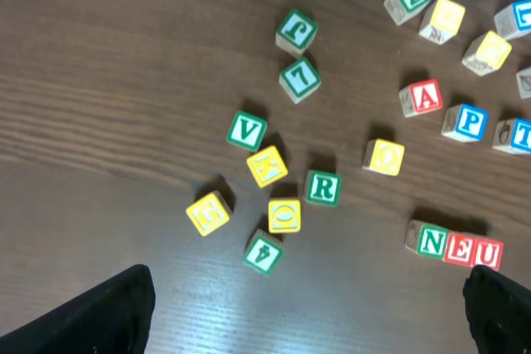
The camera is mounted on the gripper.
Measured from the fingertips, the yellow block near (265, 162) is 233 millimetres away.
Compared with the jaws, the yellow-edged block near (209, 212) is off to the left.
The depth of the yellow-edged block near (209, 212) is 318 millimetres.
